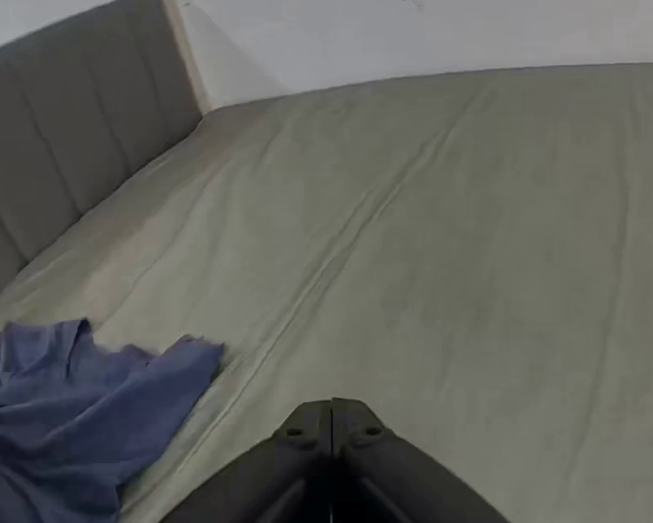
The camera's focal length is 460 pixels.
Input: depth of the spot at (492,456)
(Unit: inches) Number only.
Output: 11.0
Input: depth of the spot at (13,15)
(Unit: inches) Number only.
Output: 47.0
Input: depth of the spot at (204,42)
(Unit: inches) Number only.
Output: 41.8
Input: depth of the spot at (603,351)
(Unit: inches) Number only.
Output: 12.2
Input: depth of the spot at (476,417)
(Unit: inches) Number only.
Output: 12.0
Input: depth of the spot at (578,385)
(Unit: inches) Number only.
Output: 11.7
